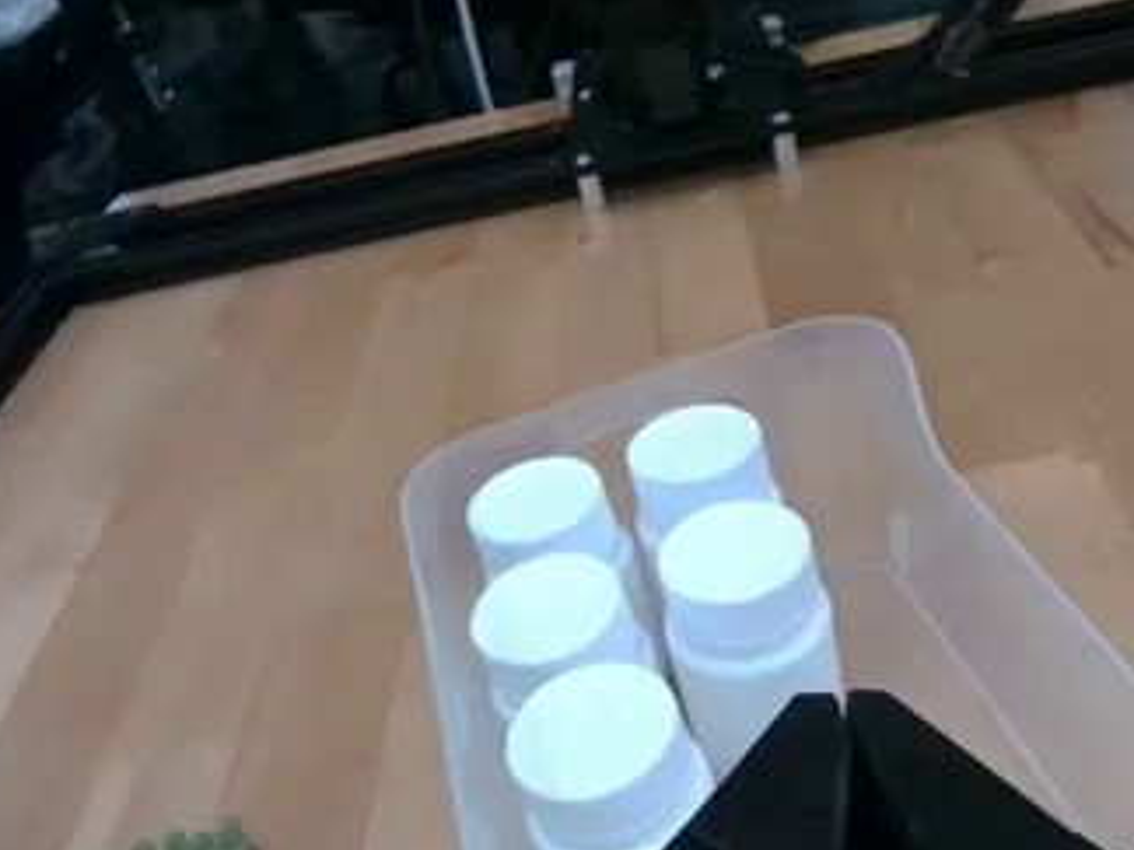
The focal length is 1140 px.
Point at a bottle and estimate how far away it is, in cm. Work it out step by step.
Pixel: (740, 575)
Opposite edges: (672, 654), (830, 606)
Size in pixels = sqrt((830 - 672)**2 + (654 - 606)**2) = 165 px
Physical size ~ 3.8 cm
Distance = focal length * physical size / size in pixels = 1140 * 3.8 / 165 = 26.3 cm
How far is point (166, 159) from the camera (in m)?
2.15
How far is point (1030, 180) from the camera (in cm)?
54.6
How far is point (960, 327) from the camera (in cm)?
45.4
